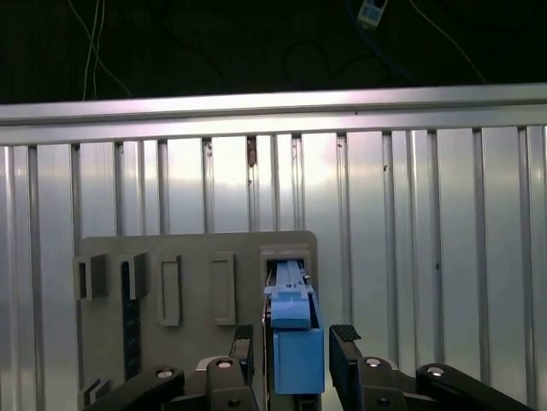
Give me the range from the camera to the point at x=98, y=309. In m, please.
Looks like 0.294 m.
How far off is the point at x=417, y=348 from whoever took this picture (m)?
0.296 m, roughly.
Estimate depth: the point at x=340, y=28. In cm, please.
110.4 cm.
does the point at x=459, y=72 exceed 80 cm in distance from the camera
Yes.
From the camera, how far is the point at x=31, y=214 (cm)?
Close to 30.4 cm.
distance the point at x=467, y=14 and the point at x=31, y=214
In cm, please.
About 133.4 cm, straight-line.
